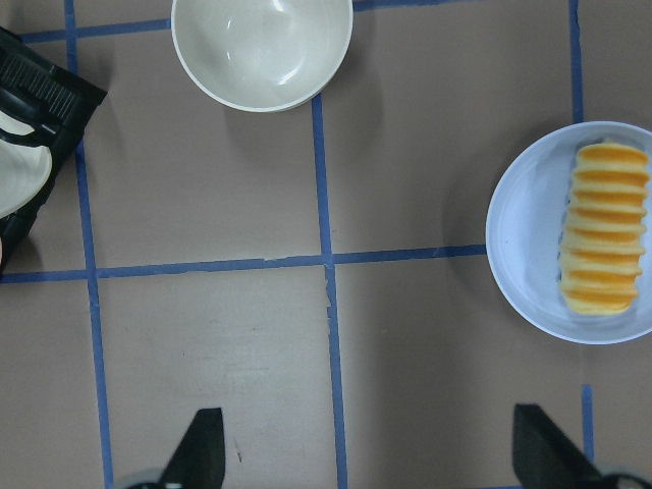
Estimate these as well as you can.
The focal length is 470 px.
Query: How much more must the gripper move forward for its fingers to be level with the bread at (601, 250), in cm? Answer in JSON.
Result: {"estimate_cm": 24.8}
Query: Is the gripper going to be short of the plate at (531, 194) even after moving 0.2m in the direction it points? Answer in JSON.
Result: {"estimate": true}
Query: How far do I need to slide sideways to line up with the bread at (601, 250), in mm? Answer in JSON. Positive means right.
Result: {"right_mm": 218}
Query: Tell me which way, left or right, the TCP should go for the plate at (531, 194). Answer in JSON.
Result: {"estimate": "right"}
